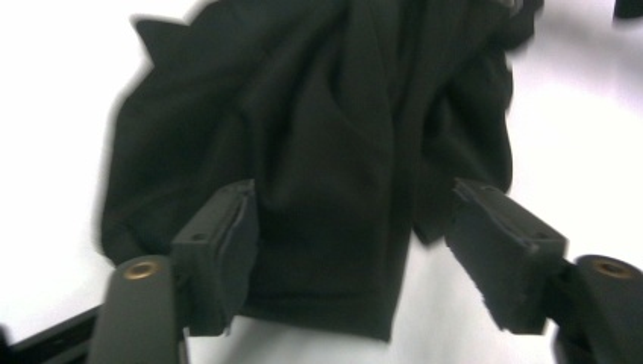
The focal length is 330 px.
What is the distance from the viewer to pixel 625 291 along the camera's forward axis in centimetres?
5.7

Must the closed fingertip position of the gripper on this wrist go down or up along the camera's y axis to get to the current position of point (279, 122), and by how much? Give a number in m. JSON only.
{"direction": "up", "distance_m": 0.031}

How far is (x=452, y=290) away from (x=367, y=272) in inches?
1.98

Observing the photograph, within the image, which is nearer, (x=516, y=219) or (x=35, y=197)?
(x=516, y=219)

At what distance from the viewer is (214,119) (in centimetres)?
12.9

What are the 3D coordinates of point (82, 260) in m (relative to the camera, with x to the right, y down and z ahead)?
(-0.089, 0.029, 0.121)

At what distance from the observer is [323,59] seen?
14.9cm

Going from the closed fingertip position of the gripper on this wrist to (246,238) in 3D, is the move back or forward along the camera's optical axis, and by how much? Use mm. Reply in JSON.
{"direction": "back", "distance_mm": 31}

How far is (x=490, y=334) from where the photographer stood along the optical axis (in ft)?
0.441

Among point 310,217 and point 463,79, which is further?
point 463,79

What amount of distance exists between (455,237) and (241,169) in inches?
2.97

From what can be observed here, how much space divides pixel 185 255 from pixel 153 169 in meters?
0.064

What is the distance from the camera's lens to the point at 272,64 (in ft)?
0.452

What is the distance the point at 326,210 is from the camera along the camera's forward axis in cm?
11.9

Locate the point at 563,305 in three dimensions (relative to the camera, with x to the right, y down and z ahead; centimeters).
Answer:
(4.7, 2.4, 6.3)

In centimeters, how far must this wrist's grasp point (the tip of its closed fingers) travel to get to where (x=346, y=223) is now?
1.0

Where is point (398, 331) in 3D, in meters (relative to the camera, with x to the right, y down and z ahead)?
(0.027, 0.054, 0.118)

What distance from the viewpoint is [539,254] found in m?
0.066

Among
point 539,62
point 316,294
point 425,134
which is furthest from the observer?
point 539,62

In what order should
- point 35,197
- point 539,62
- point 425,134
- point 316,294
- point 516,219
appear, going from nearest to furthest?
point 516,219 < point 316,294 < point 35,197 < point 425,134 < point 539,62

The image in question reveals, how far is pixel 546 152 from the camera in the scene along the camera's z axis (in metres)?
0.201

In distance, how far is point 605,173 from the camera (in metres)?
0.200

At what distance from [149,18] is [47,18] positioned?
2.67 inches

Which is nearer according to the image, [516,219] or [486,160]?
[516,219]

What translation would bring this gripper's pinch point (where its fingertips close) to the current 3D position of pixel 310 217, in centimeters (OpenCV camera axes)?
(-1.4, 0.5, 0.5)

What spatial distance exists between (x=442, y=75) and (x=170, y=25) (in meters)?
0.142

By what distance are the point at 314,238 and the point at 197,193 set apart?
4.6 centimetres
